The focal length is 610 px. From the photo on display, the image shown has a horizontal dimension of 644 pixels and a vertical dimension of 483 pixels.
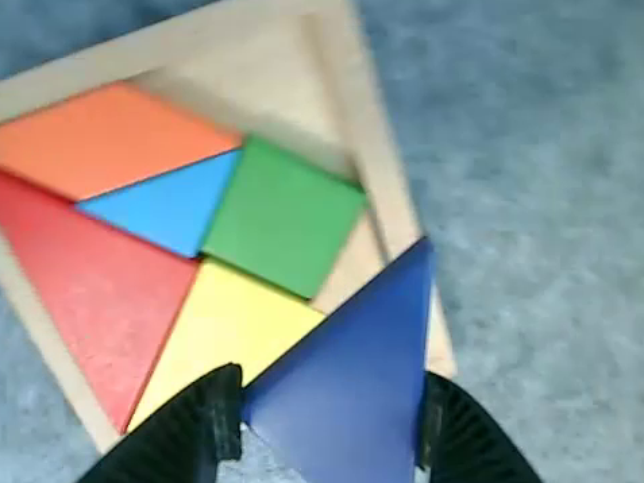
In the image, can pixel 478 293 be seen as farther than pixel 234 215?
Yes

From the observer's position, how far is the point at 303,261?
17.4cm

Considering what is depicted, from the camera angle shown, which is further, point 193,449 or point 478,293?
point 478,293

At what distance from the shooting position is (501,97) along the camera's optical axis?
16.8 centimetres

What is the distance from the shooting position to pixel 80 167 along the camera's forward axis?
0.537ft

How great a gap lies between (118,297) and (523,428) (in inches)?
5.57

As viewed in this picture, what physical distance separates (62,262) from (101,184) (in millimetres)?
27

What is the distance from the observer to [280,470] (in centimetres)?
21.5

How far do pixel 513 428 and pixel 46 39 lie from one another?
187mm

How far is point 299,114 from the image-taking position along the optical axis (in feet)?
0.547

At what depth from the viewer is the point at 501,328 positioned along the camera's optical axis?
0.194 m

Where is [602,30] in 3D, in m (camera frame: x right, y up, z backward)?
(0.073, 0.055, -0.163)

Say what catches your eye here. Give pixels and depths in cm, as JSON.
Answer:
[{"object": "dark blue triangle", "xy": [358, 395], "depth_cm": 11.0}, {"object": "green square", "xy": [280, 213], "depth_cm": 16.9}, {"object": "wooden tray", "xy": [363, 99], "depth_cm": 16.1}]

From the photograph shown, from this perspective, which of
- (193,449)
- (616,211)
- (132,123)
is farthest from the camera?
(616,211)

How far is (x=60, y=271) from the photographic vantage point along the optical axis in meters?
0.175

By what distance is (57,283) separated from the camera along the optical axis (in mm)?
176

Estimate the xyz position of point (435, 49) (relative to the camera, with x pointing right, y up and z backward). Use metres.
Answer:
(0.030, 0.050, -0.163)
